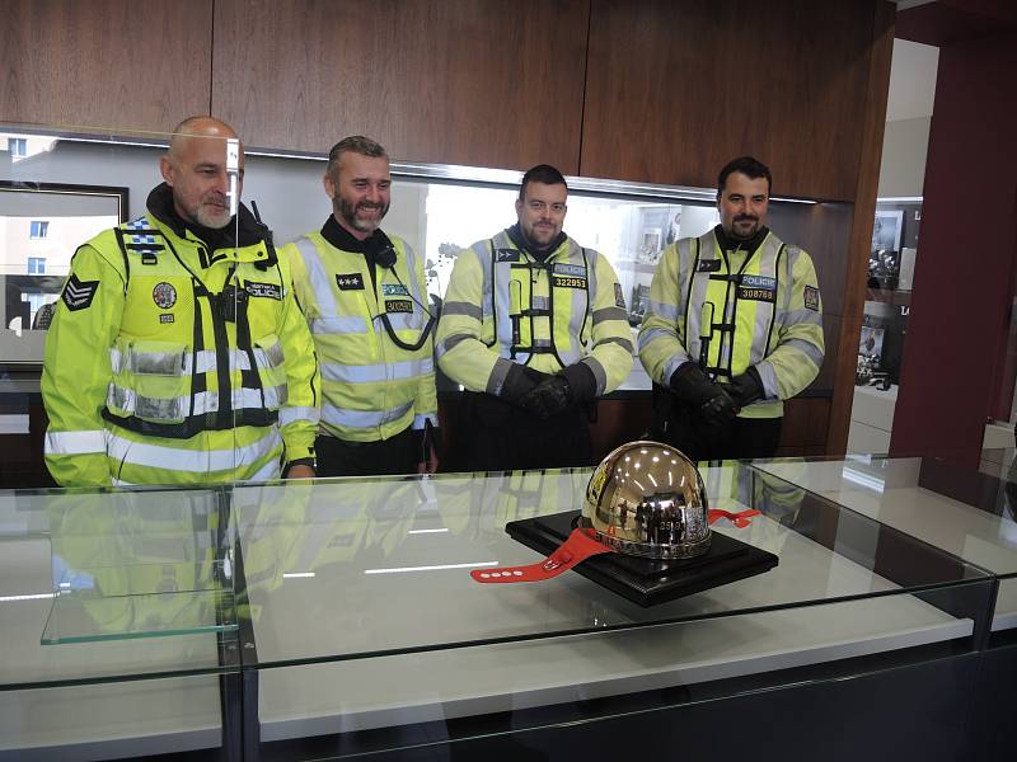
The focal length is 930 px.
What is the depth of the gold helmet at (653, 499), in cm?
123.1
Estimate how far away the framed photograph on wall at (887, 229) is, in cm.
666.2
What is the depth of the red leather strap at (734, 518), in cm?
154.2
